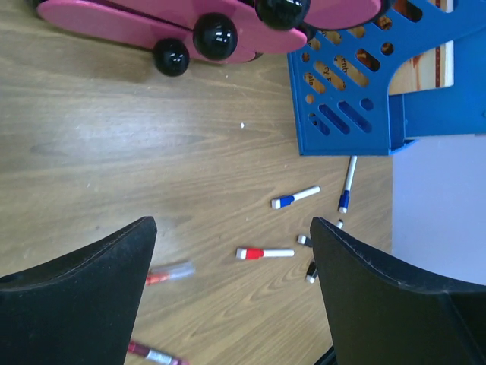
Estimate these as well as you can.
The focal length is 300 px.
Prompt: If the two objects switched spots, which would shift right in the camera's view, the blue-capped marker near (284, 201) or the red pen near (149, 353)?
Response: the red pen

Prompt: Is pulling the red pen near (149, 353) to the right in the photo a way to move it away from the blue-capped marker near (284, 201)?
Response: no

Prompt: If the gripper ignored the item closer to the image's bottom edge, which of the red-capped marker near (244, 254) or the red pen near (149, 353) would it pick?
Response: the red-capped marker

